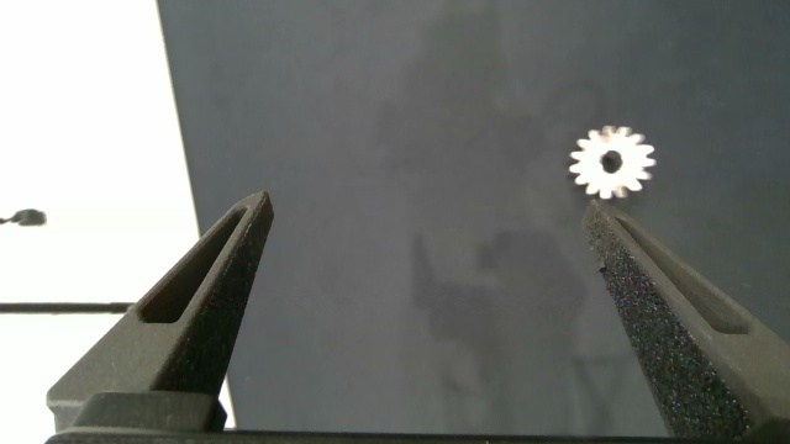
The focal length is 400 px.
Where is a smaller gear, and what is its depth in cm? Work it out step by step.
Location: (612, 158)
Opposite edges: (575, 160), (652, 166)
Size in pixels = √((652 - 575)² + (166 - 160)²) = 77 px
True size ≈ 4.9 cm
Depth = focal length × true size / size in pixels = 400 × 4.9 / 77 = 25.5 cm
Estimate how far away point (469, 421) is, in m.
0.330
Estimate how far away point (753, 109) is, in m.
0.276
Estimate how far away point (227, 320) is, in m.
0.091
